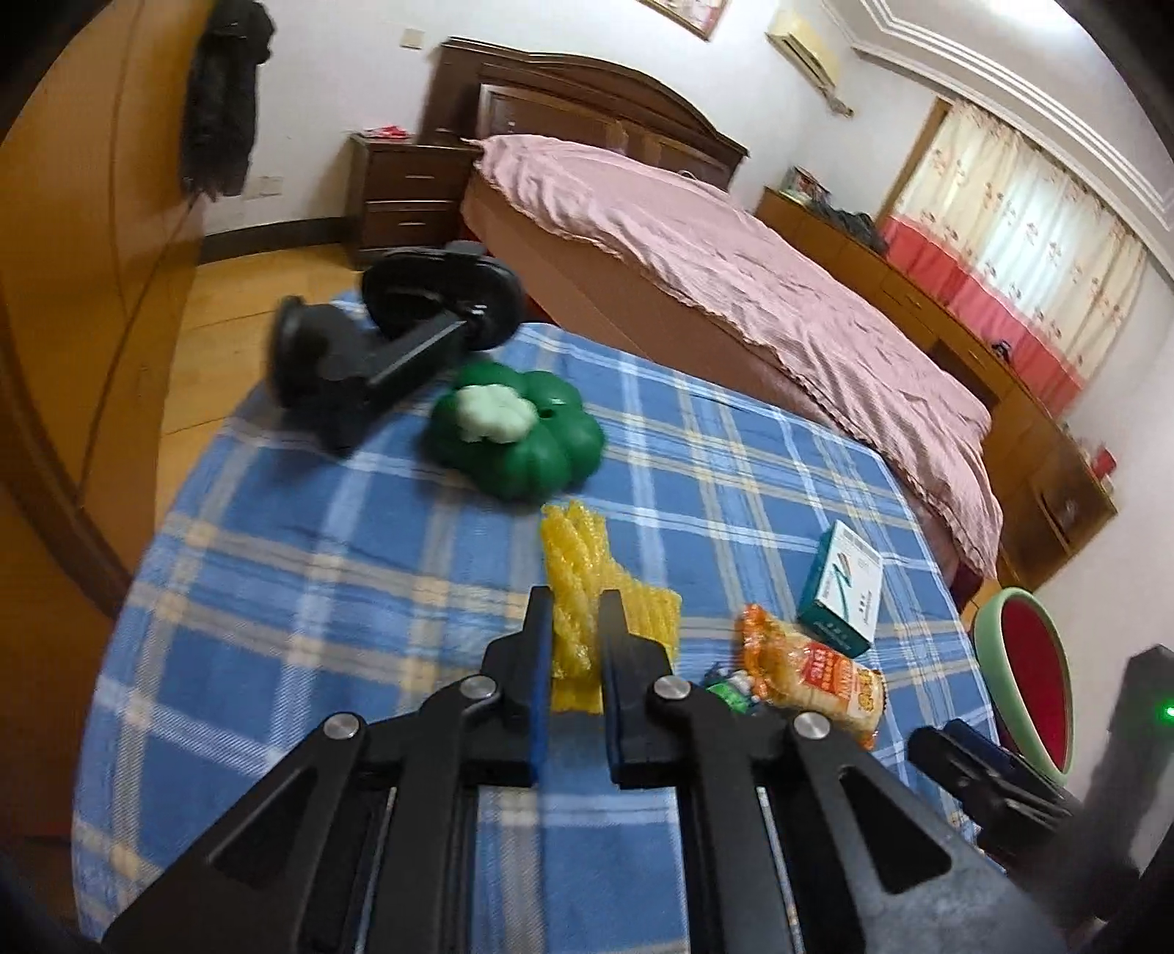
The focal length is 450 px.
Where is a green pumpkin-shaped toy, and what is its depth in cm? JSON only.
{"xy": [522, 434], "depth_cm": 20.8}
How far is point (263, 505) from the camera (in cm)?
17.1
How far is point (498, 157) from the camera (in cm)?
130.7
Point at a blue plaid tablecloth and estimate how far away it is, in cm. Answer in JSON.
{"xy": [294, 588], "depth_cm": 15.4}
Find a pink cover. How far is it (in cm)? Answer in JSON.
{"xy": [734, 294], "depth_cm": 89.9}
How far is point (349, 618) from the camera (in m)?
0.156
